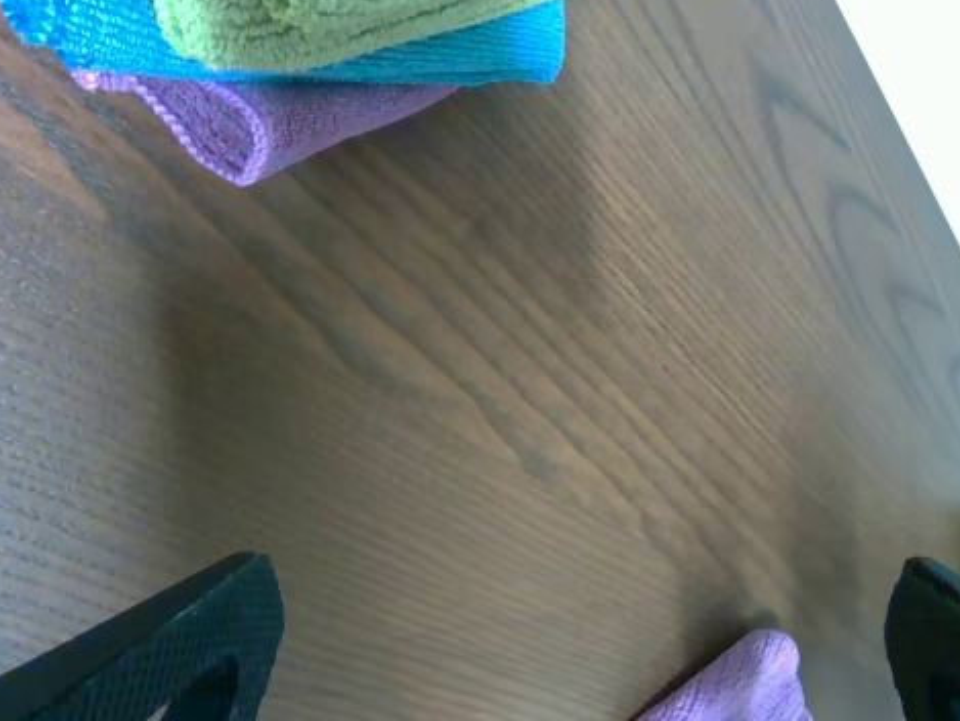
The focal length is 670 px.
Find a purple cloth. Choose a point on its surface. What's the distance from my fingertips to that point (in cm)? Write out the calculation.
Where the fingertips would meet: at (570, 589), depth ≈ 9.5 cm
Purple cloth: at (248, 128), depth ≈ 17.5 cm
Forward = object depth - fingertip depth = 17.5 - 9.5 = 8.0 cm
Right of the fingertips ≈ -8.6 cm
Down from the fingertips ≈ -9.4 cm
Distance = √(forward² + right² + down²) = √(8.0² + (-8.6)² + (-9.4)²) = 15.0 cm
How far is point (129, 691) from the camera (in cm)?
6.6
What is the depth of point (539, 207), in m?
0.27
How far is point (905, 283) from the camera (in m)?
0.49
